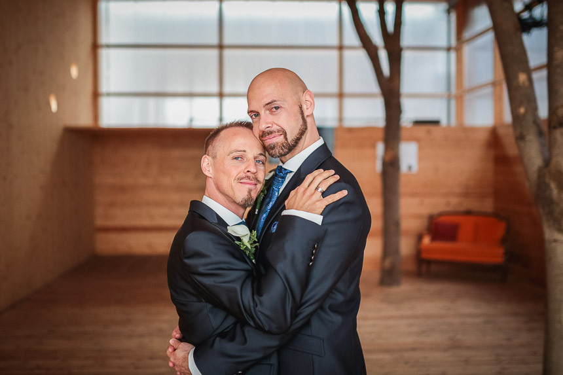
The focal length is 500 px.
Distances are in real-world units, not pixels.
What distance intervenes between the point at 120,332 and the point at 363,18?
8.00 metres

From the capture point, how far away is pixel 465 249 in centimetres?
721

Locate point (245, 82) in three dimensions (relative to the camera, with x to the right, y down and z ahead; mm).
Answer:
(-747, -2152, 10289)

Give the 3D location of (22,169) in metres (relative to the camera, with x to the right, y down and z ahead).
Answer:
(-3.26, -0.23, 6.30)

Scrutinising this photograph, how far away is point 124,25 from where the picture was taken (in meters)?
10.2

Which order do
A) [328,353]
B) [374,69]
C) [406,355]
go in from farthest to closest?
1. [374,69]
2. [406,355]
3. [328,353]

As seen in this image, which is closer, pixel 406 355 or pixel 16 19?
pixel 406 355

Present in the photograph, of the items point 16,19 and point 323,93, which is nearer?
point 16,19

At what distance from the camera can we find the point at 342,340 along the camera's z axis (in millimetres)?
1839

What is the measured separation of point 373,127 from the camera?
26.2ft

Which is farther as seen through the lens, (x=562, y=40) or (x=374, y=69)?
(x=374, y=69)

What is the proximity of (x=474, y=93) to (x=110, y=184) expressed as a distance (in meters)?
7.34

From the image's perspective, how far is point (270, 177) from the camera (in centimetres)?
231

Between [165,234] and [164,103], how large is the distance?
2700mm

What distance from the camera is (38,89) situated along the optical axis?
6.75 metres

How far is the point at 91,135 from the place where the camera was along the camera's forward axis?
30.9 ft

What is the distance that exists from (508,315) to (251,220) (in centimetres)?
440

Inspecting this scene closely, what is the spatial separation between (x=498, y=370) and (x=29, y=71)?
6297 mm

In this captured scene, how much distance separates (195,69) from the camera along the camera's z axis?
33.7 ft

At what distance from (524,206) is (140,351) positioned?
224 inches

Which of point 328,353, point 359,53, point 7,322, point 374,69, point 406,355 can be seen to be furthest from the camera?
point 359,53

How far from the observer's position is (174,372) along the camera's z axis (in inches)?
159

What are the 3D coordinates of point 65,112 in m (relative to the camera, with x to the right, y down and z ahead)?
(-3.48, -1.20, 8.08)
